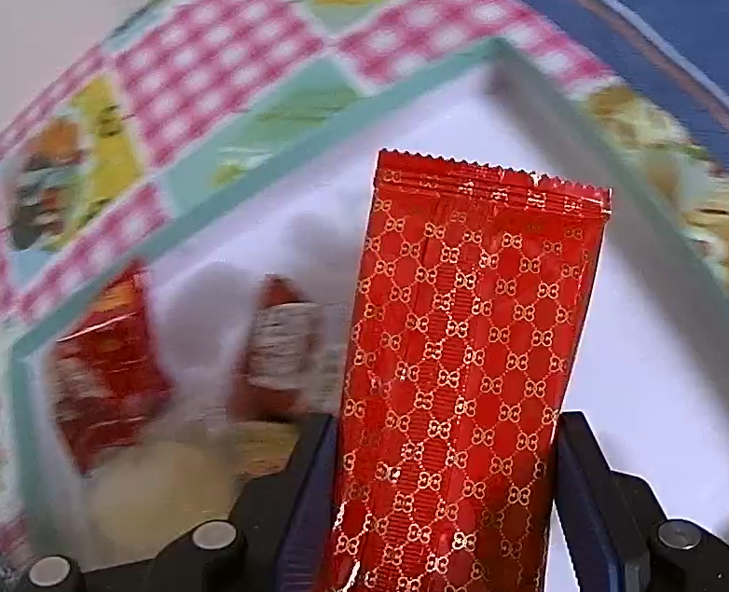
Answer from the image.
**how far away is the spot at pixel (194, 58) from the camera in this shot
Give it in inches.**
12.8

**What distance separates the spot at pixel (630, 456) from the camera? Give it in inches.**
6.7

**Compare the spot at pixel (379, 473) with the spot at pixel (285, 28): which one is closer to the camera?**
spot at pixel (379, 473)

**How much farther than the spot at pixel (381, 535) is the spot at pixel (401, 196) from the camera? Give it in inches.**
0.8

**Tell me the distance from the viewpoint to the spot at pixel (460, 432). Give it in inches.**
4.4

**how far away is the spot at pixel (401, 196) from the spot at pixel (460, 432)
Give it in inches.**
2.1

